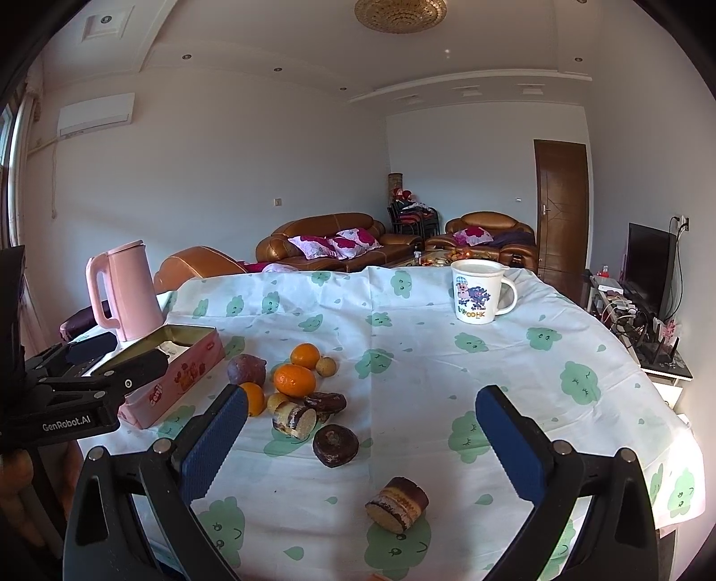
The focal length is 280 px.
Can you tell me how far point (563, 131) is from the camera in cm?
269.1

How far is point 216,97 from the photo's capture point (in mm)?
1998

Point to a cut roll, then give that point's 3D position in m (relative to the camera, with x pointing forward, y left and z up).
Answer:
(296, 418), at (0.232, 0.060, -0.101)

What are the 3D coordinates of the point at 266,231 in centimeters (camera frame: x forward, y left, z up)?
(296.2, 109.0, 88.1)

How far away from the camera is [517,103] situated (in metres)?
2.929

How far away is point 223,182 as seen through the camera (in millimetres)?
2395

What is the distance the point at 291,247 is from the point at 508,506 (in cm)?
285.4

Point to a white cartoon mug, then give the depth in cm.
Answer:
[481, 291], 42.4 cm

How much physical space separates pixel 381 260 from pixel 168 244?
2.287 metres

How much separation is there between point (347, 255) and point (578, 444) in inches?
112.66

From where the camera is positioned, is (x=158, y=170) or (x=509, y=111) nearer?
(x=158, y=170)

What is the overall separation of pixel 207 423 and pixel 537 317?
1.487 ft

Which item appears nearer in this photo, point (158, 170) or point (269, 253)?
point (158, 170)

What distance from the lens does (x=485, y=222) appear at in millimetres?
3644

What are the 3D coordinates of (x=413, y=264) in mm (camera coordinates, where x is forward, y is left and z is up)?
(2191, -425, 355)

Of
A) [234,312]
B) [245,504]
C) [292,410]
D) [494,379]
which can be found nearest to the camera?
[245,504]

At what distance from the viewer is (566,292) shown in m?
3.019

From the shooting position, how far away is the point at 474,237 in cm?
336.5

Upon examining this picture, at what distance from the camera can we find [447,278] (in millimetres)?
563
